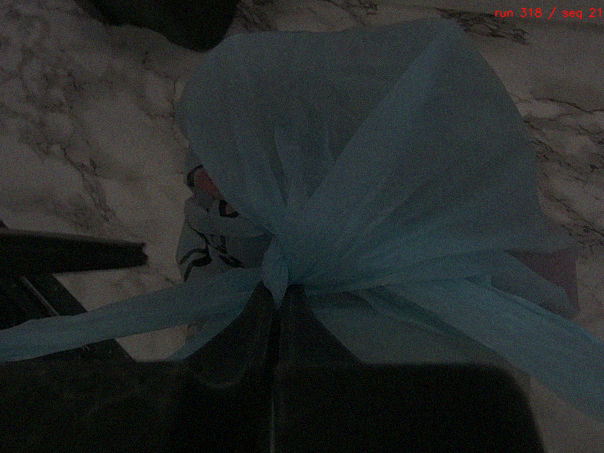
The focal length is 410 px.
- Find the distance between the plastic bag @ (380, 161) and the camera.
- ~13.2 centimeters
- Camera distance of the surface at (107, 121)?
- ~39.6 centimeters
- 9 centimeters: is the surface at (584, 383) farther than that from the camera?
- Yes
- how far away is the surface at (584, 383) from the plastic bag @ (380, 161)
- ~9.1 centimeters
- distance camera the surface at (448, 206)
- ~13.6 centimeters
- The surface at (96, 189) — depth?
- ~37.9 centimeters
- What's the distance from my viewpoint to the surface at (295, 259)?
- ~12.9 centimeters
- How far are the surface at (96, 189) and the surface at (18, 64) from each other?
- ~20.6 centimeters
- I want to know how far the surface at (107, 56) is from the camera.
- ~41.9 centimeters
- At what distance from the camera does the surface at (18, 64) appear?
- ~45.3 centimeters
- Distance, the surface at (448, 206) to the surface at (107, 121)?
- ~36.5 centimeters
